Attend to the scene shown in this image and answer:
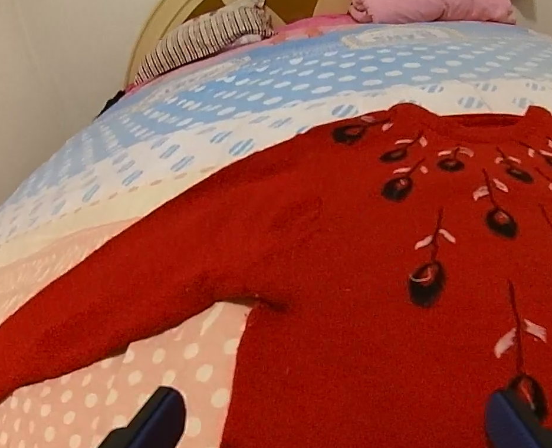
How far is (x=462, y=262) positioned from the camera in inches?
6.55

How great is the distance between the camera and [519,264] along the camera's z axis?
0.500ft

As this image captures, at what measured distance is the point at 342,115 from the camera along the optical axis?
389 millimetres

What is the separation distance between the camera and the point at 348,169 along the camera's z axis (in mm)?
275

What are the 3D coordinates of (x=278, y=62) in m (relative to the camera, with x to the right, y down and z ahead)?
(-0.005, -0.375, 0.776)

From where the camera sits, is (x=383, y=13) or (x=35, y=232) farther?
(x=383, y=13)

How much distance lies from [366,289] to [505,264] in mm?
74

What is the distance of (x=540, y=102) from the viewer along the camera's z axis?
328 mm

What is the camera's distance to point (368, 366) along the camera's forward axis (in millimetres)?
135

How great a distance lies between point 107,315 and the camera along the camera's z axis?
226 mm

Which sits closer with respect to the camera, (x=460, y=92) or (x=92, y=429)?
(x=92, y=429)

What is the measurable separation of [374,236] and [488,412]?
0.411 feet

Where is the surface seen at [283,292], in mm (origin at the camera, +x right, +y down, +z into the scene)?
(4, 35, 180)

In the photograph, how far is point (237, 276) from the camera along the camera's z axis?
0.204 meters

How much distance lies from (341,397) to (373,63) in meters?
0.600

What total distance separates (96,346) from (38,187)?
630 mm

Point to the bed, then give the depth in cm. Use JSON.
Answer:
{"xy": [48, 415], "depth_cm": 17.4}

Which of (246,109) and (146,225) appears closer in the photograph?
(146,225)
